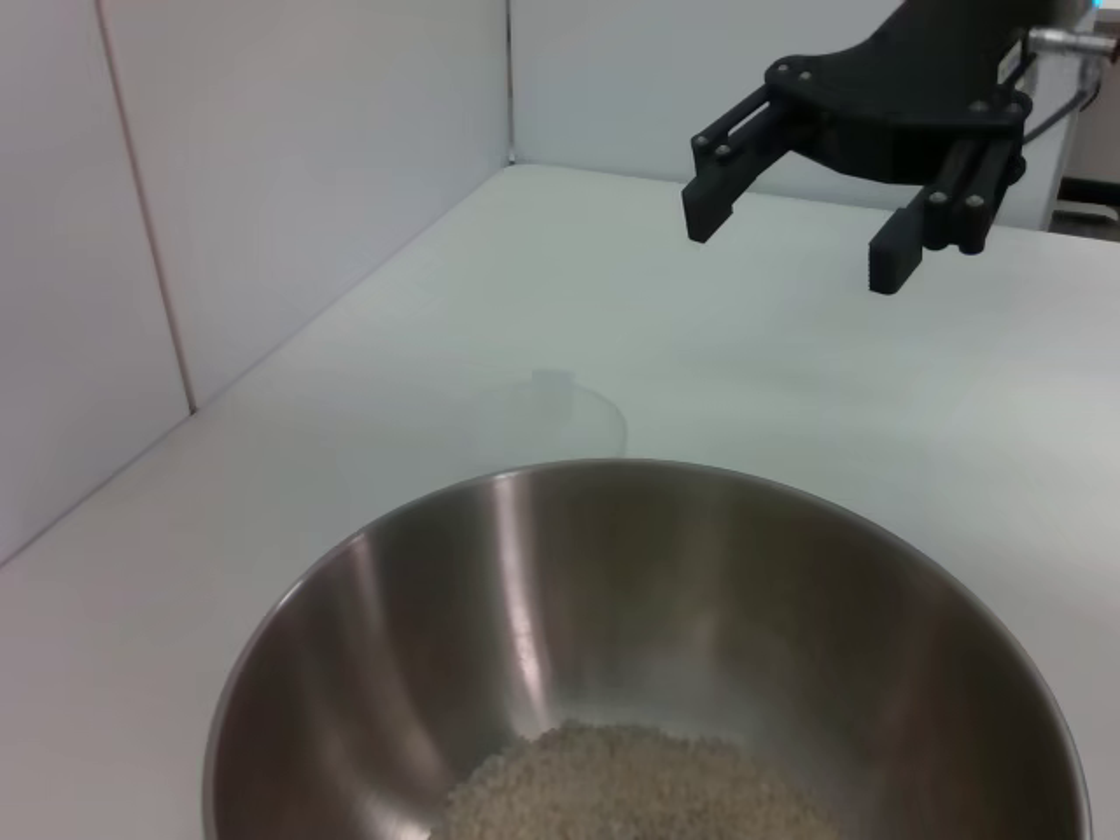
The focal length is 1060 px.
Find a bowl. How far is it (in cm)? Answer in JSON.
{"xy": [683, 599], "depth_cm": 37.7}
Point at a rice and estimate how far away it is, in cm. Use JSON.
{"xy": [581, 783], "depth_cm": 36.0}
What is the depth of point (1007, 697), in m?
0.297
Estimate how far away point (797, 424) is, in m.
0.542
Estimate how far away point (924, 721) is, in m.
0.326
